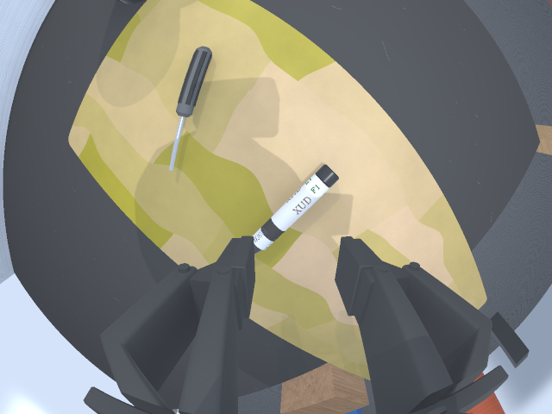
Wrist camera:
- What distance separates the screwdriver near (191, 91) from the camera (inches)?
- 5.5 inches.
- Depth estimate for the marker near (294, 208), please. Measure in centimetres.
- 16.0 centimetres.
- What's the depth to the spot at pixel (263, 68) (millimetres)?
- 143 millimetres.
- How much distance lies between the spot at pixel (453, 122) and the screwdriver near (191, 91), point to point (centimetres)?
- 22.8 centimetres.
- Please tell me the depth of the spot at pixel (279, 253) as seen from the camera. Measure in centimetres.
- 19.0 centimetres.
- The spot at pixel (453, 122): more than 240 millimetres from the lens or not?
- No.
